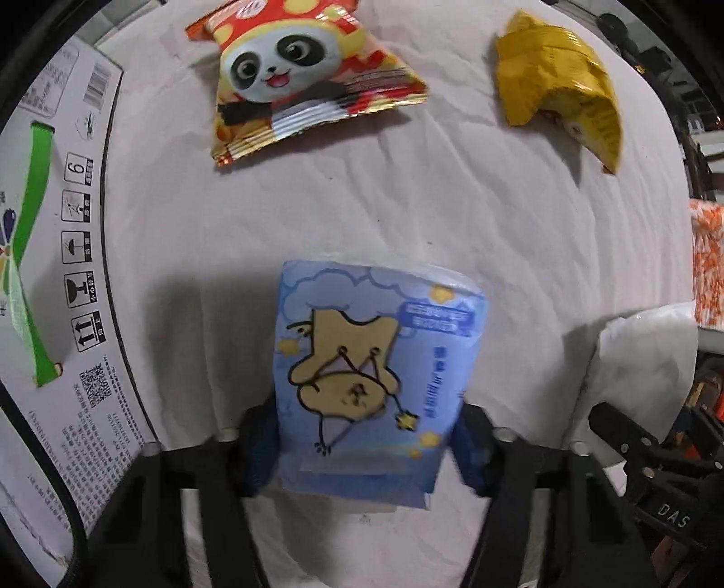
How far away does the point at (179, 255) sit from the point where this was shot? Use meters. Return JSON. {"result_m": 0.097}
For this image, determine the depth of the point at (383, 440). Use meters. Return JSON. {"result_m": 0.088}
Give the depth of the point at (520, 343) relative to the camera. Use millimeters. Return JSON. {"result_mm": 104}
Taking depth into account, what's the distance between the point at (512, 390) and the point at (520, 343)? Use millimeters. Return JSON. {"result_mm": 21}
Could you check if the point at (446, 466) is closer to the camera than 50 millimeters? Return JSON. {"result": false}
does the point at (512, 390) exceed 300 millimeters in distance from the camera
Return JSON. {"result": false}
